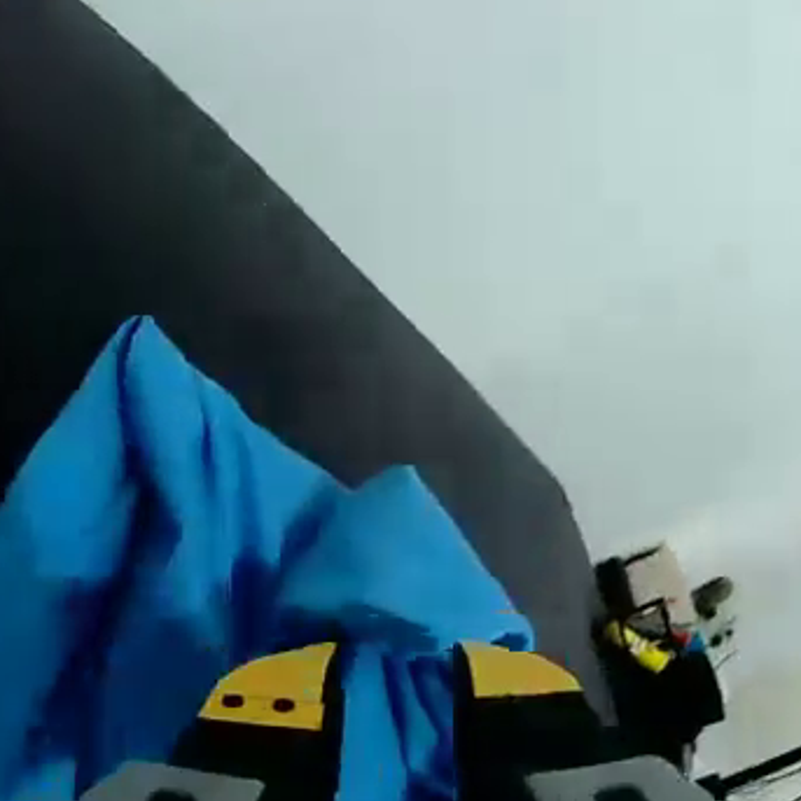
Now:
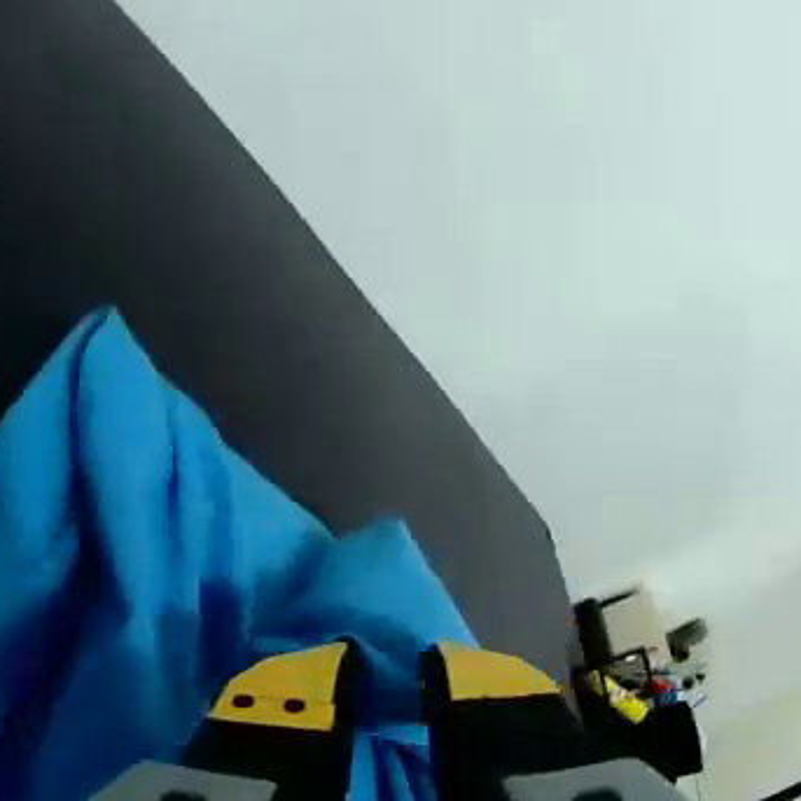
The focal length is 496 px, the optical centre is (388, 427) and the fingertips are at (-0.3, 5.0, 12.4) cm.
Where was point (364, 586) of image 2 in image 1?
[382, 533]
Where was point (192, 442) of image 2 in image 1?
[221, 423]
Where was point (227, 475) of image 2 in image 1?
[250, 448]
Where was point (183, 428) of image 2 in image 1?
[213, 412]
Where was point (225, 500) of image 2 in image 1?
[248, 470]
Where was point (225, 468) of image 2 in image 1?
[248, 442]
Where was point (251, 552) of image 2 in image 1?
[273, 511]
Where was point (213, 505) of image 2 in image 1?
[240, 474]
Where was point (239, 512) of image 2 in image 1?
[260, 479]
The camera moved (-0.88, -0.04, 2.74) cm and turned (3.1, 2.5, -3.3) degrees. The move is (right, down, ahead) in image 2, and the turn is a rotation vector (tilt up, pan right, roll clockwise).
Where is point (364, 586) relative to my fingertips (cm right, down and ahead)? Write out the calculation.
Match in image 1: (382, 533)
Lens distortion: too large to triangulate
Depth ≈ 13.9 cm
Right of the camera = (x - centre x) · depth / focal length = (364 - 388) · 13.9 / 496 = -0.7 cm
Down from the camera = (y - centre y) · depth / focal length = (586 - 427) · 13.9 / 496 = 4.5 cm
Offset = (right, down, depth) - fingertips = (-0.7, 4.5, 13.9) - (-0.3, 5.0, 12.4) = (-0.4, -0.5, 1.5) cm
Is that point where the fingertips would close? maybe
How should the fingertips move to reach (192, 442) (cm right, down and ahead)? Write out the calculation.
Match in image 1: (221, 423)
Lens distortion: small
Corrected for the turn = (221, 423) rotated by (-3.1, -2.5, 3.3) degrees = (196, 440)
Parallax in x = 196 - 192 = 4 px, too small to triangulate
Depth ≈ 13.4 cm
Right of the camera ≈ -5.6 cm
Down from the camera ≈ 0.4 cm
Offset = (right, down, depth) - fingertips = (-5.6, 0.4, 13.4) - (-0.3, 5.0, 12.4) = (-5.3, -4.6, 1.0) cm
Is that point where the fingertips would close? no
